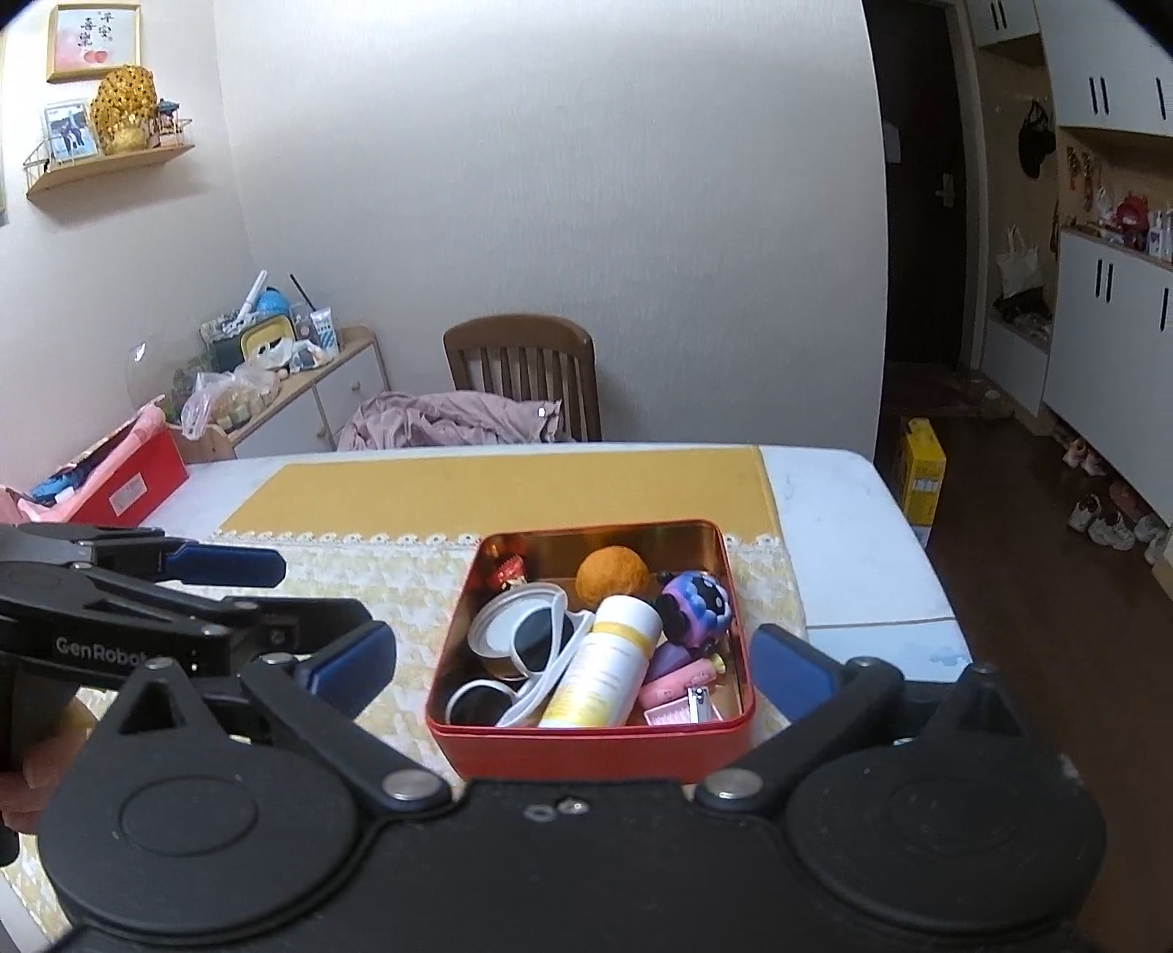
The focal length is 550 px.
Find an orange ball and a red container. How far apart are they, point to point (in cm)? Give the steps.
Orange ball: pixel (613, 574), depth ~ 36.8 cm
Red container: pixel (125, 476), depth ~ 65.7 cm
Gap in the image plane ~ 75.2 cm
Depth gap = 65.7 - 36.8 = 28.9 cm
Straight-line distance = sqrt(gap in the image plane**2 + depth gap**2) = sqrt(75.2**2 + 28.9**2) = 80.6 cm
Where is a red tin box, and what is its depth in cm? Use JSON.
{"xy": [586, 744], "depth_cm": 26.4}
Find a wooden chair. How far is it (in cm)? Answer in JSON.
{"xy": [520, 374], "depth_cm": 128.1}
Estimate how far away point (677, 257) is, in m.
1.12
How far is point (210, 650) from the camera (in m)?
0.12
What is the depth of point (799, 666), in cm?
10.3
